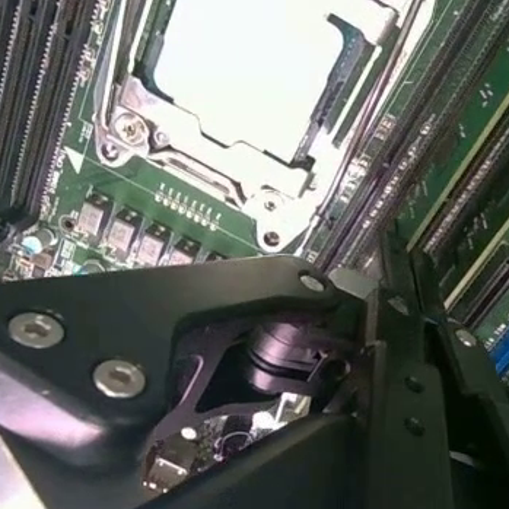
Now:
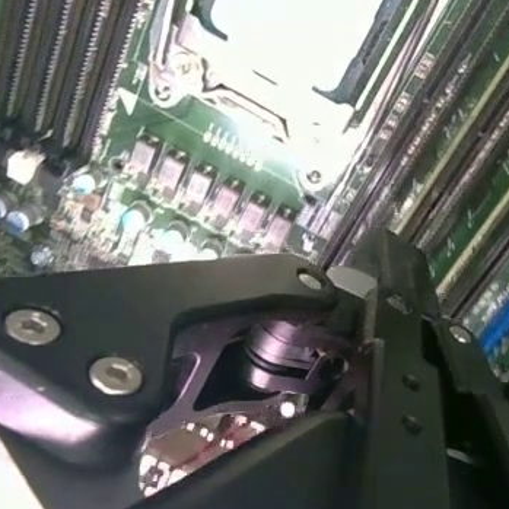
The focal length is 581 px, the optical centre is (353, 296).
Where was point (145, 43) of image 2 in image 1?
[88, 101]
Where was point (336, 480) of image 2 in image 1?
on the gripper
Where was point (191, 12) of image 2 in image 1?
[133, 73]
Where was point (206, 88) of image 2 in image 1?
[153, 149]
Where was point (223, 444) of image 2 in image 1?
hidden
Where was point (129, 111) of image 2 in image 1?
[76, 170]
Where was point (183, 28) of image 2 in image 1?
[125, 89]
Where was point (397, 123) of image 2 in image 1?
[357, 186]
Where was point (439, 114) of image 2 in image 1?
[402, 177]
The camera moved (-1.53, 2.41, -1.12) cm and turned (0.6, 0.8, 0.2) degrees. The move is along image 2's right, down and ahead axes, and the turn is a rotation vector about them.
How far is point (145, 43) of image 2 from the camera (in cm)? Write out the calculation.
In image 1: (88, 101)
Lens distortion: small
Without the rotation = (88, 101) rotated by (-0.6, -0.8, -0.2) degrees = (78, 107)
Disparity in x = 78 - 145 = -67 px
Pixels from centre = 78 - 353 = -275 px
Depth = (focal length * move right - pixels from centre * move ahead) / disparity = (581 * (-1.53) - (-275) * (-1.12)) / (-67) = (-888.93 - 308) / (-67) = -1196.93 / (-67) = 17.9 cm
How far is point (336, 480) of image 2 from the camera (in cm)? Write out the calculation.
In image 1: it moves with the camera, so can't triangulate
Estimated depth ≈ 7.8 cm
